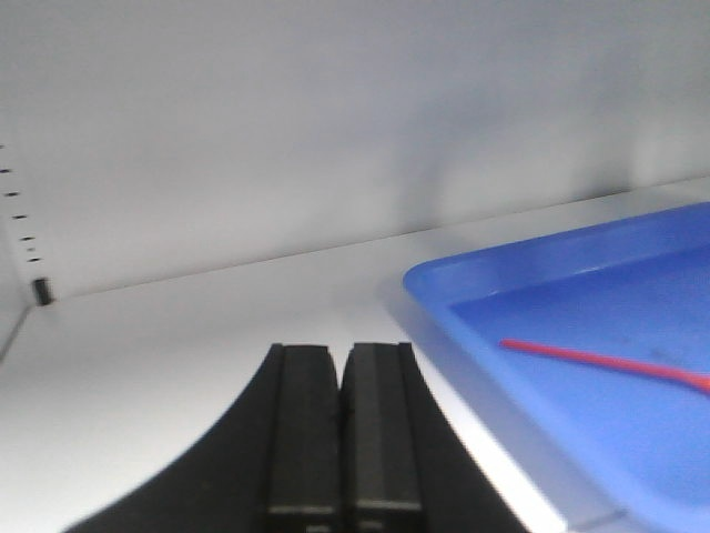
Q: How far away does pixel column 173, row 114 sit from the point where this was shot?
A: around 47.6 centimetres
Q: dist pixel column 173, row 114 to pixel column 277, row 426?
A: around 43.7 centimetres
Q: Estimate the distance from the camera to pixel column 702, row 332.
A: around 36.0 centimetres
Q: I want to know how far pixel column 277, row 426 is from the camera.
A: around 8.4 centimetres
